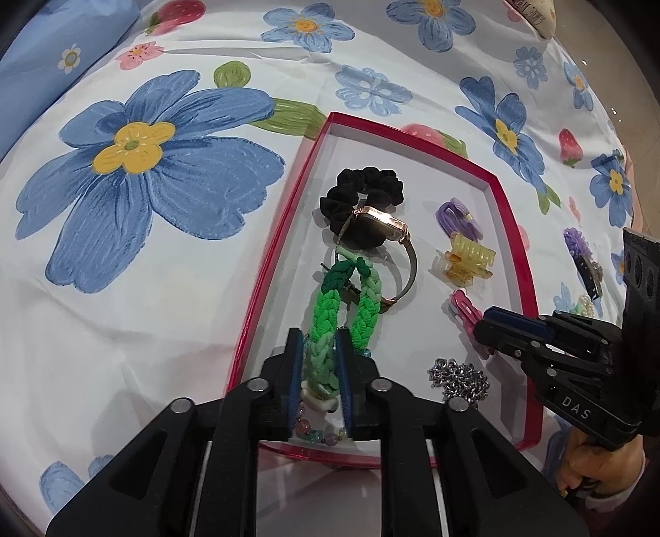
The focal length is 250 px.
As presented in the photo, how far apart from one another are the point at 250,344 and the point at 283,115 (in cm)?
22.1

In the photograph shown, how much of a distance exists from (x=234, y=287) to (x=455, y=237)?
0.159 metres

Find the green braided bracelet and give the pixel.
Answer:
[326, 318]

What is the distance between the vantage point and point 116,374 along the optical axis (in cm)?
9.8

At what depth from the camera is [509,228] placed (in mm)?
209

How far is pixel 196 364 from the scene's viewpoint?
11.7cm

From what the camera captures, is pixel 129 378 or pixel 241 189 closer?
pixel 129 378

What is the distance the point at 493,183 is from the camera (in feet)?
0.799

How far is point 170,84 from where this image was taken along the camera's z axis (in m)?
0.203

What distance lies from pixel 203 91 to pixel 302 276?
24.2 cm

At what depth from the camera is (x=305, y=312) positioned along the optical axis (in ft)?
0.490

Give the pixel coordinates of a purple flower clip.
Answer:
(578, 244)

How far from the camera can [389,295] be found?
16.8 centimetres

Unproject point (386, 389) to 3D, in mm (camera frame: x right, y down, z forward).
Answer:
(22, 38, 74)

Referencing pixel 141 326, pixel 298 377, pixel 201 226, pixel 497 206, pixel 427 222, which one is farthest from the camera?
pixel 497 206

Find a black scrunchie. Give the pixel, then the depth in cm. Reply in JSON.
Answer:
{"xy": [359, 190], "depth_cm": 18.9}

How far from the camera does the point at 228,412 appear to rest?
0.206 ft

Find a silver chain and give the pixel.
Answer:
[458,378]

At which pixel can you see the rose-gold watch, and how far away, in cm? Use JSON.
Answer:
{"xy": [380, 221], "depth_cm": 16.0}

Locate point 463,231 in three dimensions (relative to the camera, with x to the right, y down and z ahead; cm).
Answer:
(13.4, -3.8, 20.6)

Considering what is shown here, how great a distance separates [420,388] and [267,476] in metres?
0.105

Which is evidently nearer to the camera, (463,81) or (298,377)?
(298,377)

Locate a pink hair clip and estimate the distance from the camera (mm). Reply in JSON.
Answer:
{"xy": [464, 308], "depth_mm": 163}
